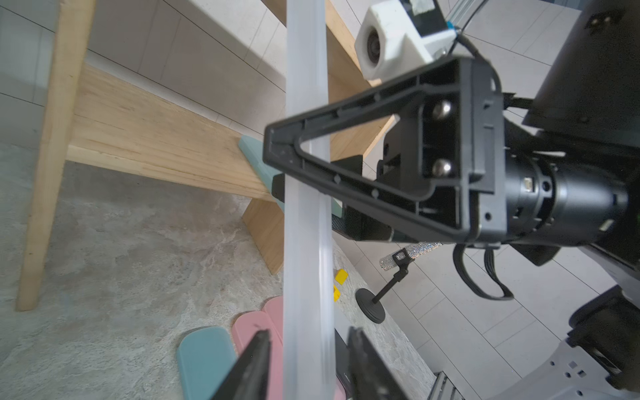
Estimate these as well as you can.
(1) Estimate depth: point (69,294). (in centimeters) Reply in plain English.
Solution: It's about 27.9 cm away.
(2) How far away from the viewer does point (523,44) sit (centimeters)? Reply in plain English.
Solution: Approximately 64.7 cm.
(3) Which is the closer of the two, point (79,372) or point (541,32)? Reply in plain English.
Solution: The closer one is point (79,372).
